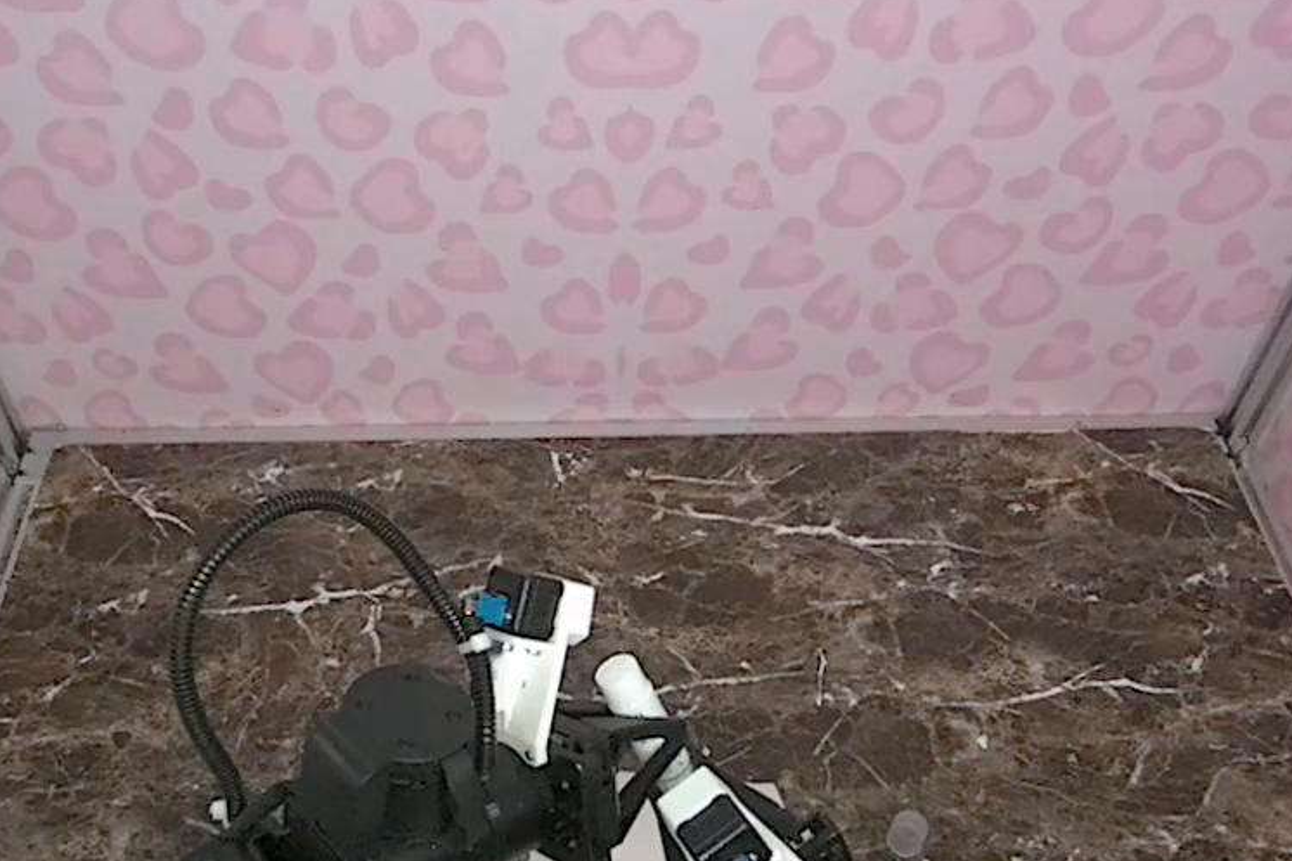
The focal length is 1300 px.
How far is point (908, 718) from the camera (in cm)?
103.1
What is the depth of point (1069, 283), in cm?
115.4
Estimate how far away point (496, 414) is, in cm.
126.2
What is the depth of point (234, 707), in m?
1.045
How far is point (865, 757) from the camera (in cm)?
100.8
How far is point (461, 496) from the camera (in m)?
1.190
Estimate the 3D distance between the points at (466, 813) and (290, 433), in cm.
73.0
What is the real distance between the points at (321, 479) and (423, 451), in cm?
9.9
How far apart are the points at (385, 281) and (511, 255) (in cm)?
11.5
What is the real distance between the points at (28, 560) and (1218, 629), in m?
1.022
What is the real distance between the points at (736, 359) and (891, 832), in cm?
46.8
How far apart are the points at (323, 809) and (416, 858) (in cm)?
6.4
